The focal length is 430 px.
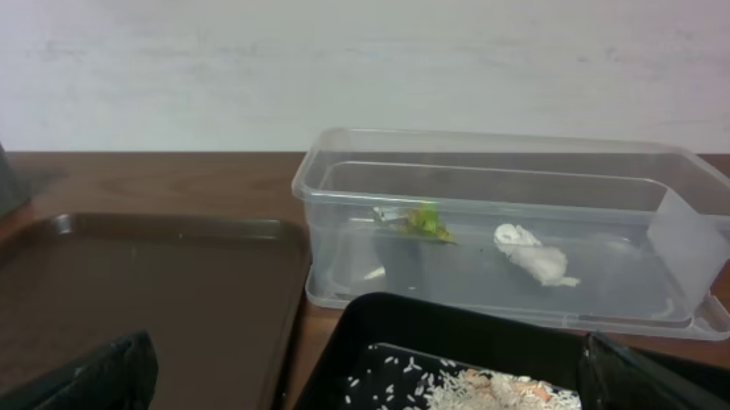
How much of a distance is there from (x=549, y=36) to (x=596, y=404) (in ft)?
1.791

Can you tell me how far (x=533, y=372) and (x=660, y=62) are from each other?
1.567 feet

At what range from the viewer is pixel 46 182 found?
1.763 ft

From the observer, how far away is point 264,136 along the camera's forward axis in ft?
1.998

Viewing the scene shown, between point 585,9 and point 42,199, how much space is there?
68.9 cm

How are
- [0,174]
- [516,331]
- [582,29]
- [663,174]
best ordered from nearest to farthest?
1. [516,331]
2. [663,174]
3. [0,174]
4. [582,29]

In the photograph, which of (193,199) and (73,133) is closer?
(193,199)

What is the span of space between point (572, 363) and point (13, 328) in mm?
401

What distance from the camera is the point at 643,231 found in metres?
0.288

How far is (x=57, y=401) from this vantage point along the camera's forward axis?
6.7 cm

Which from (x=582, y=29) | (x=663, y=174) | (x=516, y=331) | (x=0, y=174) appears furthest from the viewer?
(x=582, y=29)

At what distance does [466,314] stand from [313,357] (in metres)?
0.112

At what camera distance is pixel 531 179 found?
39.4cm

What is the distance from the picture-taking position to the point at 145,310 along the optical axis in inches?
13.25

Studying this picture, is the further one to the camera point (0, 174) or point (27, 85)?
point (27, 85)

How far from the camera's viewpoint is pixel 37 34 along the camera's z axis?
21.47 inches

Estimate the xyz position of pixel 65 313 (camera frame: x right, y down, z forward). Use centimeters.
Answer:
(-23.8, 8.6, 33.3)

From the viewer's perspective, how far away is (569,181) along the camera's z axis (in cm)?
39.3

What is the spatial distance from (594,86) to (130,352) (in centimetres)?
62.0

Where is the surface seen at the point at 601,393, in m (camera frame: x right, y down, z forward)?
(0.047, 0.037, 0.084)

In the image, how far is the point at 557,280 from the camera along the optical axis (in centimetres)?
31.4

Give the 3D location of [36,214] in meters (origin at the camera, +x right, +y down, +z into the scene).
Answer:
(-0.370, 0.011, 0.474)

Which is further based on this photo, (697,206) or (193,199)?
(193,199)
